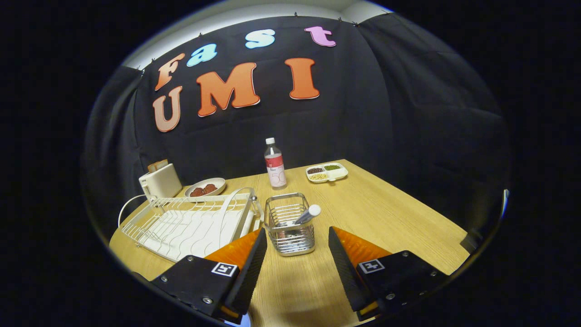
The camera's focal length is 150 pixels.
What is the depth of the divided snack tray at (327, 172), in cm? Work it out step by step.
True size ≈ 15.1 cm
Edge pixels: (306, 175), (347, 170)
Size in the image = √((347 - 306)² + (175 - 170)²) = 41 px
Distance from the camera = focal length · true size / size in the image = 150 · 15.1 / 41 = 55.2 cm
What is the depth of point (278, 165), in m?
0.46
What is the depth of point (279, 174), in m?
0.47
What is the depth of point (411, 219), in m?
0.23
